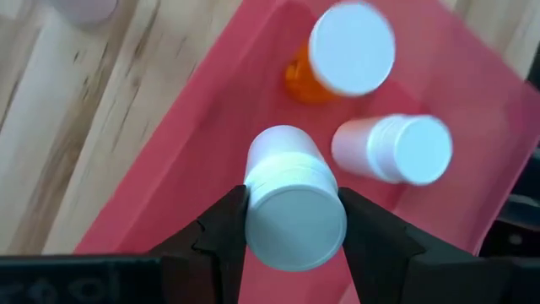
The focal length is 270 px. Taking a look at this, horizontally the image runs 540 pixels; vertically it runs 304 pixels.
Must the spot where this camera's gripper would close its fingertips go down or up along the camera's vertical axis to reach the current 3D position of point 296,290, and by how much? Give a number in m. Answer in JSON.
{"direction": "down", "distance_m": 0.085}

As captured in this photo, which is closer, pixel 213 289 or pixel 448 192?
pixel 213 289

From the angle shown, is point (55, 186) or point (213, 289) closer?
point (213, 289)

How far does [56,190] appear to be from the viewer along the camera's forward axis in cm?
17.1

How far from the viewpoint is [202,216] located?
77 millimetres

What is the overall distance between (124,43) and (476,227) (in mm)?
246

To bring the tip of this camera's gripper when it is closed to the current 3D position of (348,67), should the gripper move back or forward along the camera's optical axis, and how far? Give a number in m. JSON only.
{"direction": "forward", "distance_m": 0.026}

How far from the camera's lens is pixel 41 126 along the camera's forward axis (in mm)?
167

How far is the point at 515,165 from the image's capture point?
16.2 cm

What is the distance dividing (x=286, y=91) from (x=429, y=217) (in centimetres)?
13.6

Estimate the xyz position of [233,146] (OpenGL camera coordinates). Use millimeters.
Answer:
(-27, 6, -193)

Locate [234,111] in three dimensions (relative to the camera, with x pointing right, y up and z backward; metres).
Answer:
(-0.026, 0.030, -0.192)

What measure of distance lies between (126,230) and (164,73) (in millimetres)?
107

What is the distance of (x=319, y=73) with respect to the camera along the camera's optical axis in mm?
134

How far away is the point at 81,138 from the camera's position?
0.172 m

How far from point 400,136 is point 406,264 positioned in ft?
0.306

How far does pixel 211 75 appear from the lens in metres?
0.187

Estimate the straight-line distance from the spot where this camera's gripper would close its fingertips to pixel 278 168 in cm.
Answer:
2.0

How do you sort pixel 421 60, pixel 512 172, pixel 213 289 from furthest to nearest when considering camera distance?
pixel 421 60
pixel 512 172
pixel 213 289

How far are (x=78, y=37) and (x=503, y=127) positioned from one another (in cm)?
27.9

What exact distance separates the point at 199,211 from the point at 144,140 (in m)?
0.060

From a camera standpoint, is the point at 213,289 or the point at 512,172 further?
the point at 512,172

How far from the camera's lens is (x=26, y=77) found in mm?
164

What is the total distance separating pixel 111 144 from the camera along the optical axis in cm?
17.6

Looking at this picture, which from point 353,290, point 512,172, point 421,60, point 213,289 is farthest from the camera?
point 353,290

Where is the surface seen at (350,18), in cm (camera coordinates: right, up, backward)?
(4.0, 6.9, -13.7)

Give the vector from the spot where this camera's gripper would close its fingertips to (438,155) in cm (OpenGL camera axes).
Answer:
(7.8, 1.9, -3.4)
